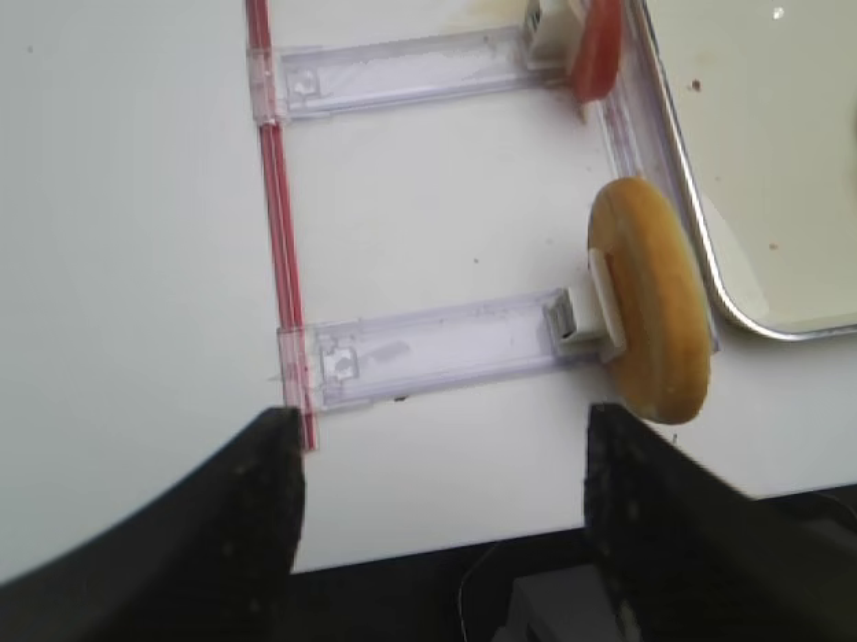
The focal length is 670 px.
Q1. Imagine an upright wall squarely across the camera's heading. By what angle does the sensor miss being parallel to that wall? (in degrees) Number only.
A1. 78

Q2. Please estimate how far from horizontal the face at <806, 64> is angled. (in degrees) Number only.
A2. 1

